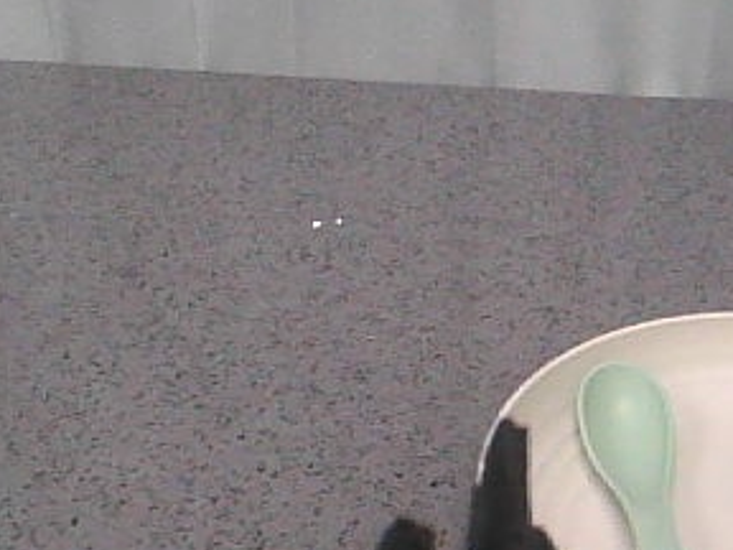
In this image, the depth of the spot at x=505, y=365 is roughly 517 mm.
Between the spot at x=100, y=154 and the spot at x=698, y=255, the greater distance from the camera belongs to the spot at x=100, y=154.
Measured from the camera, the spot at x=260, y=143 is 702 mm away.
